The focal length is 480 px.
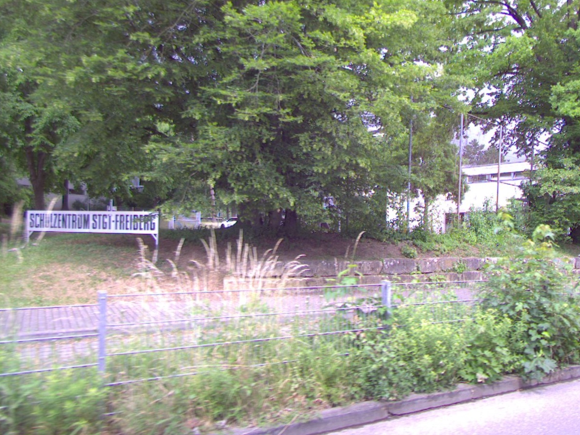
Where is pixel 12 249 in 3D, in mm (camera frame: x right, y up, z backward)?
(-6799, -772, -12170)

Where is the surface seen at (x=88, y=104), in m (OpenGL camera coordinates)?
(-4.11, 2.22, -10.13)

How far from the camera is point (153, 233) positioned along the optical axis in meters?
11.3

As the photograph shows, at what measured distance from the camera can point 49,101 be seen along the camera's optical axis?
9958 mm

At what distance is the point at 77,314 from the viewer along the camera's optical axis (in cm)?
759

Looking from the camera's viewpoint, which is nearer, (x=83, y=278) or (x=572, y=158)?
(x=83, y=278)

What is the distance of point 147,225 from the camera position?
11.5 meters

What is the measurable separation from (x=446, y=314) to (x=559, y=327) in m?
1.22

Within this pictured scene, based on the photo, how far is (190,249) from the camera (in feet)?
38.6

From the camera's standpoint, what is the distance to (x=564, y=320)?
4747 millimetres

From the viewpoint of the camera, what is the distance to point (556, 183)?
1645cm

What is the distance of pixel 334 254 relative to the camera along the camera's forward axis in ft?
40.2

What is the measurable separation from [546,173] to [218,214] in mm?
12984

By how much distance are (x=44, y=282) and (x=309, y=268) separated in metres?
5.54

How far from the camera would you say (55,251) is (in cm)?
1163

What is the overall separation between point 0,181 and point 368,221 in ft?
113

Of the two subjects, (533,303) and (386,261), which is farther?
(386,261)

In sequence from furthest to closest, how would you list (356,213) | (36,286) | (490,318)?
(356,213) > (36,286) > (490,318)

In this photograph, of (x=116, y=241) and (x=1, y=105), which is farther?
(x=1, y=105)

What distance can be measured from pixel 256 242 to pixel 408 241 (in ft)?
15.4

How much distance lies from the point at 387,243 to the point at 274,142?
457 cm

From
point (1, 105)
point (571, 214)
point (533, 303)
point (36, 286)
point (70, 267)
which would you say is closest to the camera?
point (533, 303)

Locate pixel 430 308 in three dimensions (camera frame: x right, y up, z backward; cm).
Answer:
(164, -102, -542)
